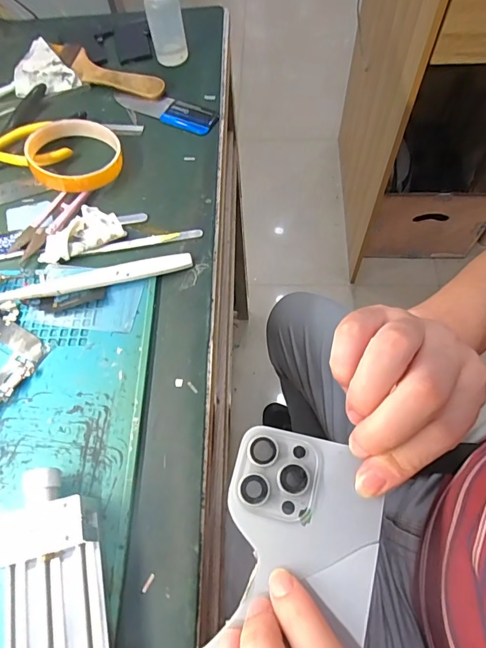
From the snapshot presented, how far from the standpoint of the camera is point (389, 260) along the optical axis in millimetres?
1232

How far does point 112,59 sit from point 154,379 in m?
0.39

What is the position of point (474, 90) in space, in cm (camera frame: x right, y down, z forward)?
(63.9, -64.3, 117.8)

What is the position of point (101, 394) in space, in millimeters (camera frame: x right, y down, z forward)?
(-100, 50, 299)

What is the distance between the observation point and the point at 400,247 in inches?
47.10

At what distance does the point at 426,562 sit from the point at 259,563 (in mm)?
268

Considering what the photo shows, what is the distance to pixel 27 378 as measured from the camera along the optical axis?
1.008ft

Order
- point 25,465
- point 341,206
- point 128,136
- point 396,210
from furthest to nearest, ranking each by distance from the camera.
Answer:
point 341,206 > point 396,210 > point 128,136 > point 25,465

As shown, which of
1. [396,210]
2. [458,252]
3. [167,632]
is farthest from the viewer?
[458,252]

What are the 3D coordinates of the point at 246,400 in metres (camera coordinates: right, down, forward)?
(0.009, 0.192, 1.065)

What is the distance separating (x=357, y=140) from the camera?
1.23 metres

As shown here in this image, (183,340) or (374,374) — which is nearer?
(374,374)

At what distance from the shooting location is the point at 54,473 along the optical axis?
25.9 centimetres

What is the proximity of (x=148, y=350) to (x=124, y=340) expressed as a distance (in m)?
0.02

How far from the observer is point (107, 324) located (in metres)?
0.32

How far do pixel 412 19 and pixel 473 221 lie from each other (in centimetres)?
53.8

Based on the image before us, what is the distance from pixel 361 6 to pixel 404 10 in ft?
0.67

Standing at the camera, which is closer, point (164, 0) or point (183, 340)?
point (183, 340)

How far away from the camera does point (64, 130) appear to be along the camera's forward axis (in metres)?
0.41

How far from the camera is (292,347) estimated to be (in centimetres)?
63.6

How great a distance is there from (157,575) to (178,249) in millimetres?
235

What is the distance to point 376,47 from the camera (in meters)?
0.99

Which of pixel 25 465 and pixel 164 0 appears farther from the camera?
pixel 164 0
